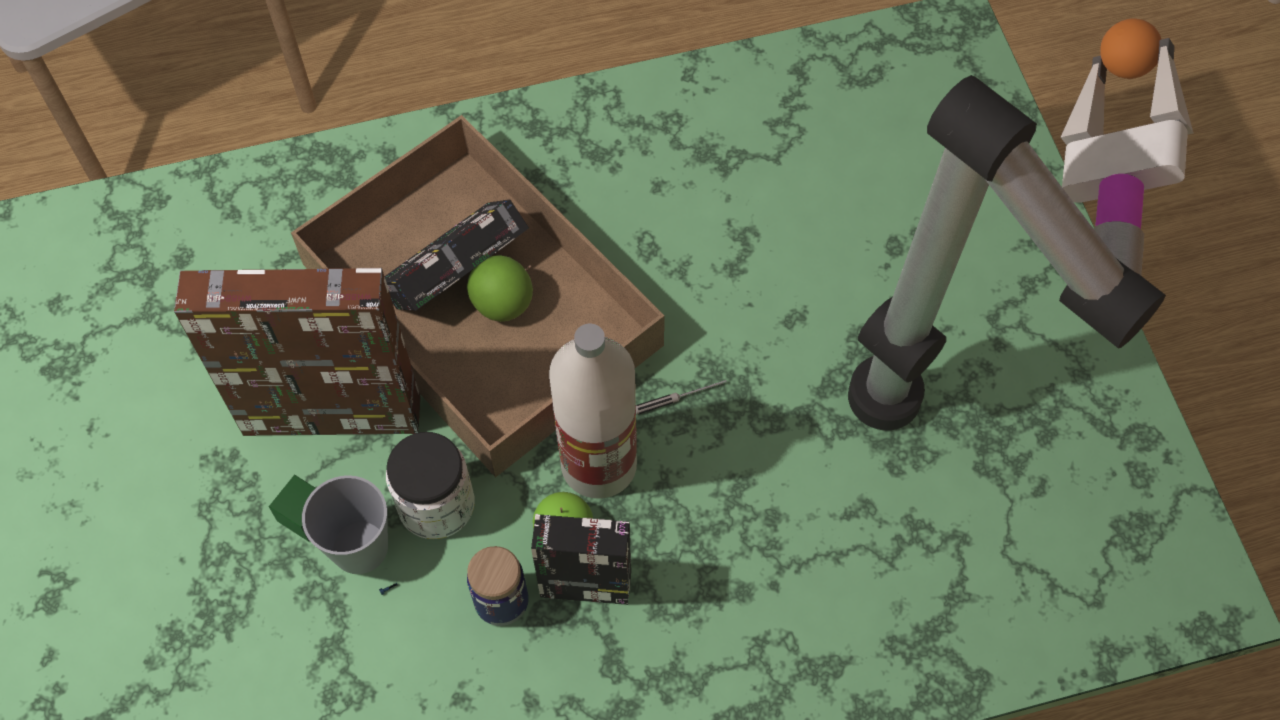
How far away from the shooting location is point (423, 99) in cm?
281.8

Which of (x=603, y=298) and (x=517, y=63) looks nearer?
(x=603, y=298)

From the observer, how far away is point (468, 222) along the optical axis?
6.228 ft

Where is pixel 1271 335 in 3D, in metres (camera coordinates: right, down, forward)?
(1.039, -0.040, 2.588)

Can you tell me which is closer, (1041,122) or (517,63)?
(1041,122)

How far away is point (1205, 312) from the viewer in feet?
8.558

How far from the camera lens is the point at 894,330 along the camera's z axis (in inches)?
66.00

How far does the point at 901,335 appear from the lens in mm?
1675

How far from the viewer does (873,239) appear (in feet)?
6.427

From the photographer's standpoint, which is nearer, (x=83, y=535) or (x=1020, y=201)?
(x=1020, y=201)

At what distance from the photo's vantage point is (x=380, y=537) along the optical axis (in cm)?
169.1

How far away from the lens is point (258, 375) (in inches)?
67.00

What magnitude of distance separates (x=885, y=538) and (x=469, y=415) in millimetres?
502

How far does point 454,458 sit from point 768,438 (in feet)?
1.232

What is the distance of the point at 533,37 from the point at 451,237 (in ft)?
3.618

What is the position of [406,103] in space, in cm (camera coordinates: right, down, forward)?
(-41.8, -45.9, 281.4)

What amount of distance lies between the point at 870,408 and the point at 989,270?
0.868 ft
